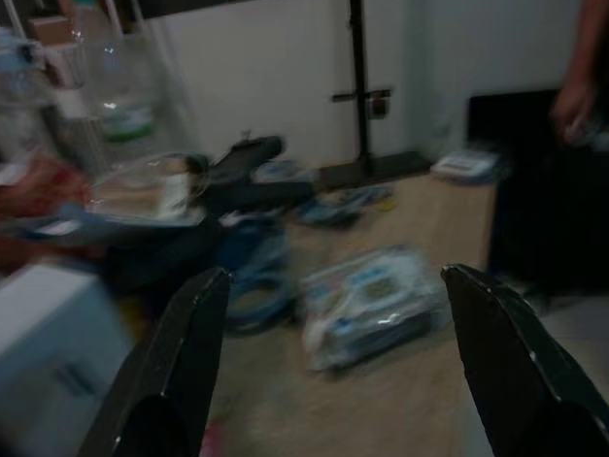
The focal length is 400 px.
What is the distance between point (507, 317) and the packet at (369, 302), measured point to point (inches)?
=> Approx. 8.1 in.
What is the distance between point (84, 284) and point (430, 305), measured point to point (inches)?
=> Approx. 8.8 in.
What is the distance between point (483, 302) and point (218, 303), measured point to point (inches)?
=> Approx. 2.4 in.
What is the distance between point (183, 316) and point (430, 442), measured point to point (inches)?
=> Approx. 7.1 in.
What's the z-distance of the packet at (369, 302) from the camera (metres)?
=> Approx. 0.280 m.
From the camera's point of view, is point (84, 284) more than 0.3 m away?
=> No.
